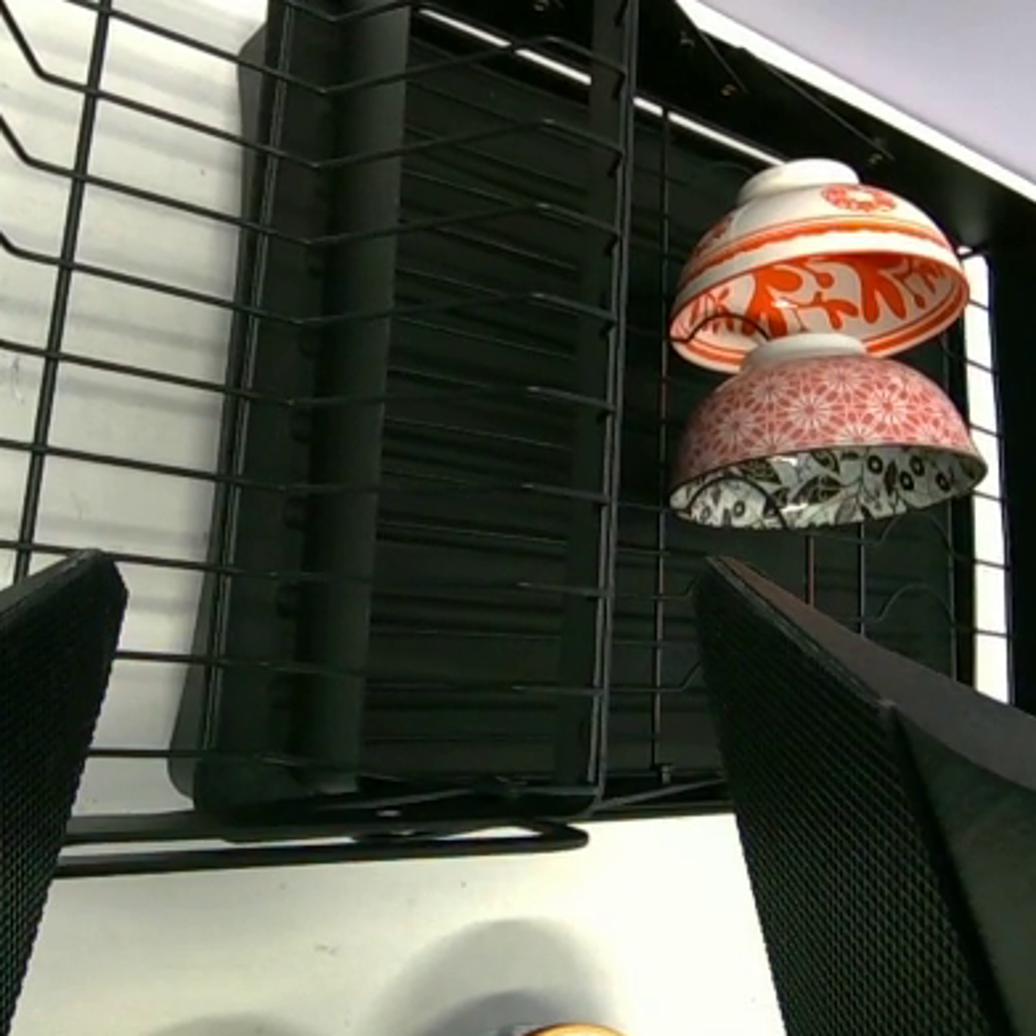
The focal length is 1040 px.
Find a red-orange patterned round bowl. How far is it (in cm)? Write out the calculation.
Location: (822, 253)
Edges: (683, 275), (948, 245)
Span in the image = √((948 − 683)² + (275 − 245)²) = 267 px
Physical span ≈ 9.6 cm
Distance = focal length × physical span / span in the image = 1040 × 9.6 / 267 = 37.4 cm
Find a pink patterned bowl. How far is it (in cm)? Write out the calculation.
Location: (828, 433)
Edges: (684, 431), (968, 431)
Span in the image = 968 − 684 = 284 px
Physical span ≈ 9.7 cm
Distance = focal length × physical span / span in the image = 1040 × 9.7 / 284 = 35.5 cm
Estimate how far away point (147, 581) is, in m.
0.356
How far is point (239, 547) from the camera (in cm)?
32.1
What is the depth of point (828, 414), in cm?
35.2
